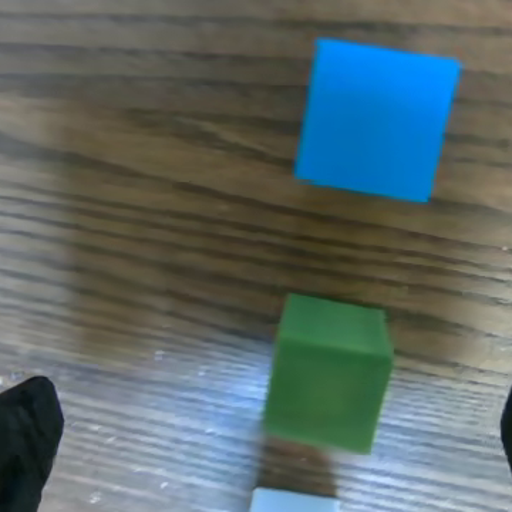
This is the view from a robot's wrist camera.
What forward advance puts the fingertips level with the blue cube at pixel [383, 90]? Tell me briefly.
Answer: 1.7 centimetres in the pointing direction.
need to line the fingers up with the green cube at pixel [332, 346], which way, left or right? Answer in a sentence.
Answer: It's right for the green cube at pixel [332, 346].
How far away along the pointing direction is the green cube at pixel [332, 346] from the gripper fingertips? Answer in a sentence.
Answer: The green cube at pixel [332, 346] is 0.5 centimetres ahead.
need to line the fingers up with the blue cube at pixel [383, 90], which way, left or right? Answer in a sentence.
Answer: It's right for the blue cube at pixel [383, 90].
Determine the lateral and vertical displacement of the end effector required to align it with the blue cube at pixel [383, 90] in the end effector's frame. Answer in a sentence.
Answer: To line the gripper up with the blue cube at pixel [383, 90] in its own frame, it should move 1.9 centimetres to the right and 6.1 centimetres up.
